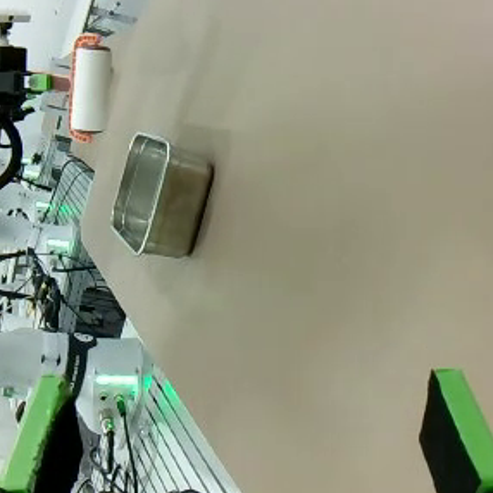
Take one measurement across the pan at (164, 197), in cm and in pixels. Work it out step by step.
Physical size ≈ 11.5 cm
Edge pixels: (147, 254), (175, 146)
Apparent size = √((175 − 147)² + (254 − 146)²) = 112 px
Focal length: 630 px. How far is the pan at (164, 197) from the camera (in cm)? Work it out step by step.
Depth = focal length × physical size ÷ apparent size = 630 × 11.5 ÷ 112 = 64.7 cm
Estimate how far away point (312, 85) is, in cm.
50.3
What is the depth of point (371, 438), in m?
0.347
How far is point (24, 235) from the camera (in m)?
2.315
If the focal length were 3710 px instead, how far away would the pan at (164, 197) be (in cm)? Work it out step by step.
Depth = focal length × physical size ÷ apparent size = 3710 × 11.5 ÷ 112 = 380.9 cm
